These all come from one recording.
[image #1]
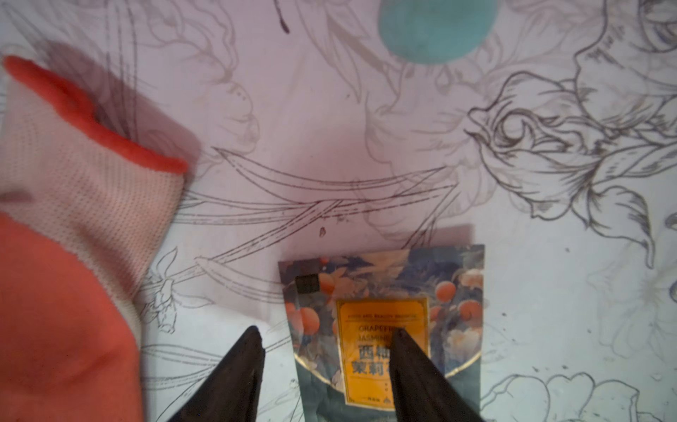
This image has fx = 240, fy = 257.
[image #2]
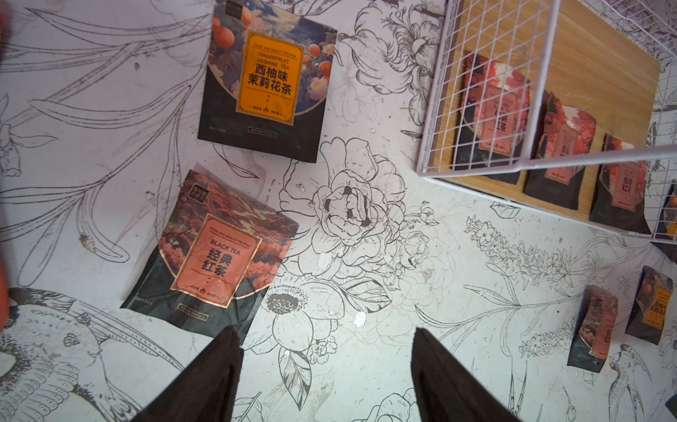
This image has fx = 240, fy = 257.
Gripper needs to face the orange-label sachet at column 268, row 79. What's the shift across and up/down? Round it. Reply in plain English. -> Needs 2 inches left and 3 inches up to point at the orange-label sachet at column 268, row 79.
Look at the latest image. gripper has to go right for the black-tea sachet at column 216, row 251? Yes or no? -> No
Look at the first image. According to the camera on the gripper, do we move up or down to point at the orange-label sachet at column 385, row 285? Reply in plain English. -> Up, in its own frame.
